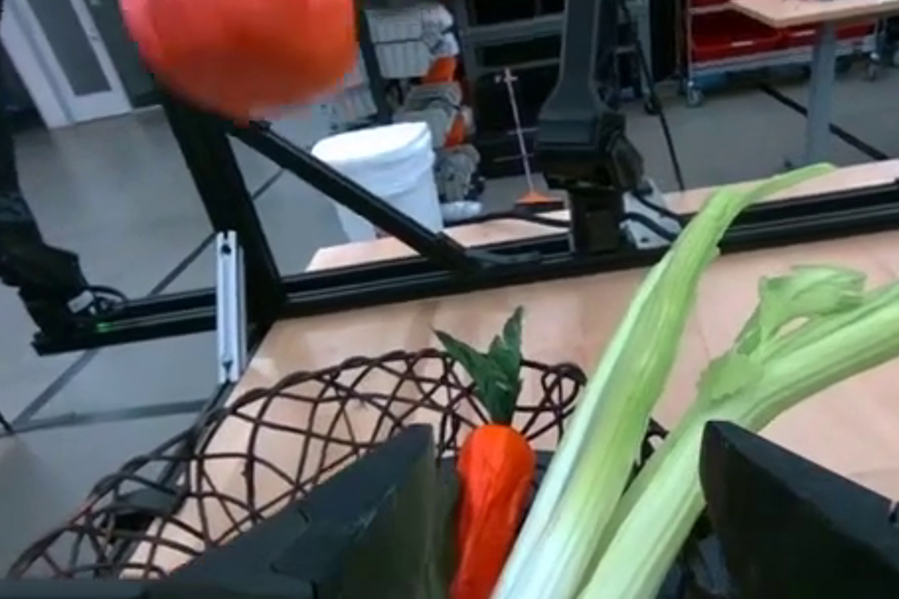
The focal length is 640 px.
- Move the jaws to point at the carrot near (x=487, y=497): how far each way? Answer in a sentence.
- Before approaching the carrot near (x=487, y=497), the arm must first move 19 mm left and 128 mm down.
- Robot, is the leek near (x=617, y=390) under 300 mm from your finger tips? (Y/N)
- Y
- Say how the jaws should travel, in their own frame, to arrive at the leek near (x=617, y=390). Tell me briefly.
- Move 35 mm right, 56 mm down and 139 mm forward.
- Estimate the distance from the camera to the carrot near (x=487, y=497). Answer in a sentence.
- From the viewpoint of this photo, the carrot near (x=487, y=497) is 313 mm away.
